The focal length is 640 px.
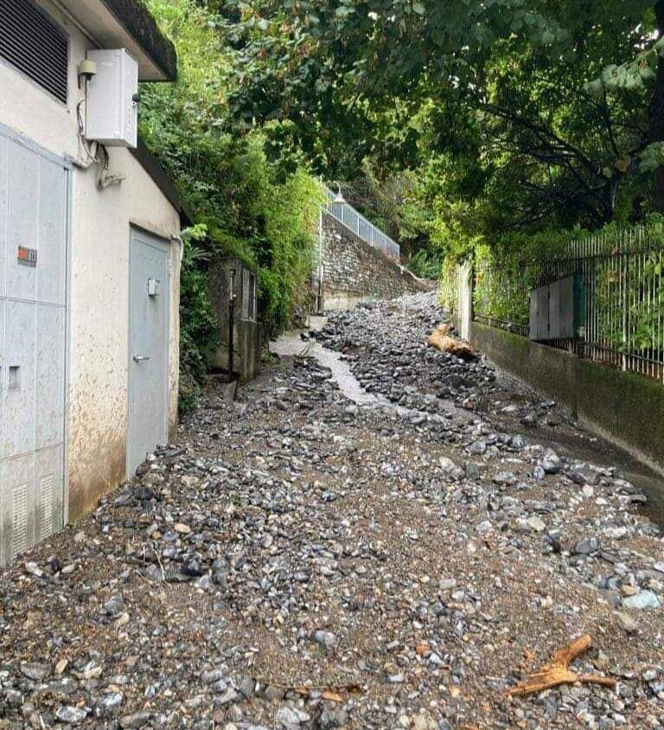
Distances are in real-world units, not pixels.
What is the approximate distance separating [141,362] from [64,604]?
2.42m

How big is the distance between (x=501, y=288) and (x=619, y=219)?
3.36 meters

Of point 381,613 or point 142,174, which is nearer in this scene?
point 381,613

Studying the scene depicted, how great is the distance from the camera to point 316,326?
17.4 metres

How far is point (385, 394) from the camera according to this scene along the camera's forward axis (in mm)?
9977

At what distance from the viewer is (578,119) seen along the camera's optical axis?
32.6 feet

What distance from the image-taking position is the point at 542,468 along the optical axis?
20.0 ft

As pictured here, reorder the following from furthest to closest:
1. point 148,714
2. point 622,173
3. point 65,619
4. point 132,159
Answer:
point 622,173 > point 132,159 > point 65,619 > point 148,714

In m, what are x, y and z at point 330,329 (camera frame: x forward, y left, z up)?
(16.52, 0.03, 0.91)

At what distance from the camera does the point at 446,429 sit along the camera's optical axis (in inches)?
294

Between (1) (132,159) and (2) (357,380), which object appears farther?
(2) (357,380)

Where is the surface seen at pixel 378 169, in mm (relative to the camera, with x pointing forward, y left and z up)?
(10211, -743, 3148)

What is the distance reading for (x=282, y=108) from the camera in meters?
7.75

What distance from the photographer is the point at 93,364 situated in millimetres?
4457

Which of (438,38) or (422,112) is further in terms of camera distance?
(422,112)

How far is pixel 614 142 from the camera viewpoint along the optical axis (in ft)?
32.2

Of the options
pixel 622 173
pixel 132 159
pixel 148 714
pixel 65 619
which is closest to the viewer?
pixel 148 714

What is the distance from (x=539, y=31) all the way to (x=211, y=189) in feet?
18.6

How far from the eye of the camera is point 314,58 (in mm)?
7367

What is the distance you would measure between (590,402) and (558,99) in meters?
4.95

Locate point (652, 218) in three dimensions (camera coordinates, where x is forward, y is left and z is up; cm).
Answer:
(685, -345, 158)

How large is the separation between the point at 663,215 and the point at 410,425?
360 cm

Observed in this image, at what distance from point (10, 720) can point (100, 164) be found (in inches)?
135
